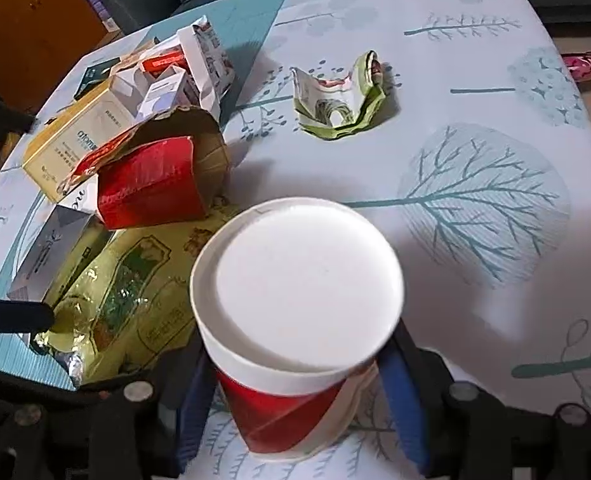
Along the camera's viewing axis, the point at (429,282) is 17 centimeters out.
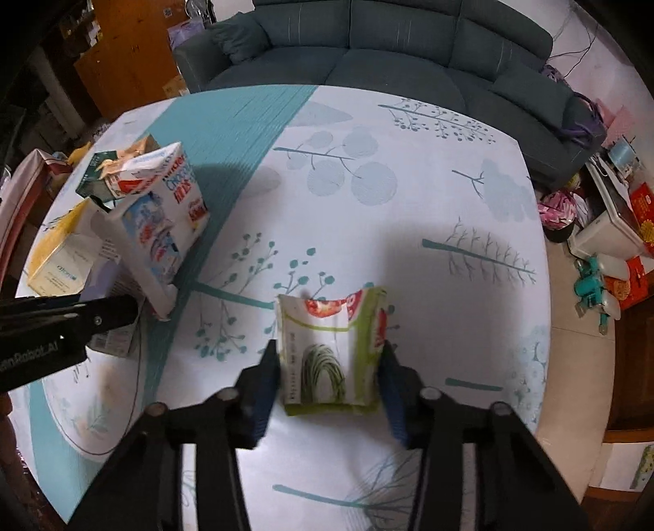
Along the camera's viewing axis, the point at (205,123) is 21 centimeters out.
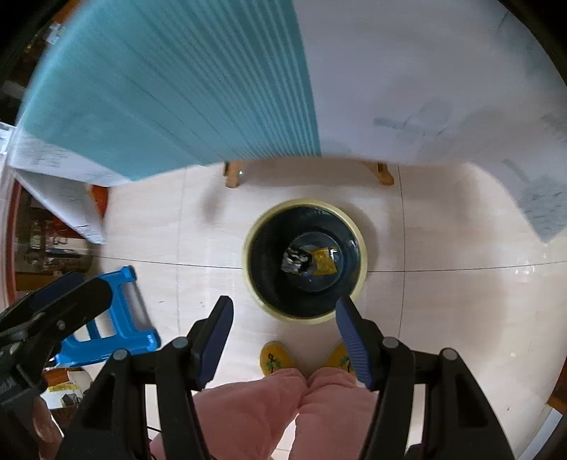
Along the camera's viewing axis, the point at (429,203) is 57 centimeters out.
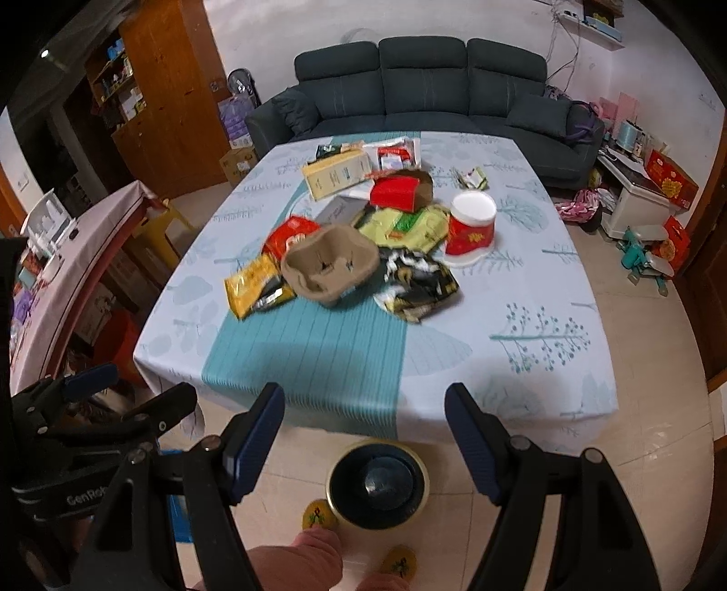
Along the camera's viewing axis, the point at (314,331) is 30 centimeters out.
